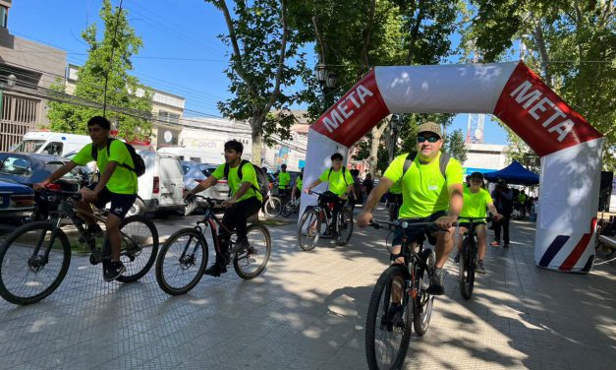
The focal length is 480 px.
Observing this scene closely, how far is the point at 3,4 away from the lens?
31906 mm

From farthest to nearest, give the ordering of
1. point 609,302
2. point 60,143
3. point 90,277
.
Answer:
point 60,143
point 609,302
point 90,277

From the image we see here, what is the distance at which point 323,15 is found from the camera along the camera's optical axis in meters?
15.0

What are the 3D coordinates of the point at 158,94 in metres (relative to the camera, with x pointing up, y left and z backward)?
(10.42, 17.32, -55.78)

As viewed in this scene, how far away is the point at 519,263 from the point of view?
10039 mm

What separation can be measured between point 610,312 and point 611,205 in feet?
171

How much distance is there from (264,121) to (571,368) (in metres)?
11.8

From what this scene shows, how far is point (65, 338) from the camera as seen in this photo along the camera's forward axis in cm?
396

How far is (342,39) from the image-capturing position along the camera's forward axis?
1770 centimetres

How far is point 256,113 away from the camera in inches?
546

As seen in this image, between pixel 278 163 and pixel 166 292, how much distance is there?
2253 inches

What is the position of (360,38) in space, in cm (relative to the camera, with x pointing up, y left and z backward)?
(595, -212, -1961)

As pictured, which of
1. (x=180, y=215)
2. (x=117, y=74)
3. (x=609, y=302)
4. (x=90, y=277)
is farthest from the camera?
(x=117, y=74)

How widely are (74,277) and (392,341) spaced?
4118 mm

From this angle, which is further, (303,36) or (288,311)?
(303,36)

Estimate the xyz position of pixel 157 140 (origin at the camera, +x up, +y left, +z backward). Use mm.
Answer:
(5184, 17430, -55781)

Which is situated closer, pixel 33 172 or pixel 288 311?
pixel 288 311

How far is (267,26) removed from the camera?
1401 cm

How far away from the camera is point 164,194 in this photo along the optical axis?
12.7m

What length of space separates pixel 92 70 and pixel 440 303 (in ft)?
80.5

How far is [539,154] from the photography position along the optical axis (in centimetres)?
941

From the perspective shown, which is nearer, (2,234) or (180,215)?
(2,234)

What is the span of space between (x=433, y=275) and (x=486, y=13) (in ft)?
25.2
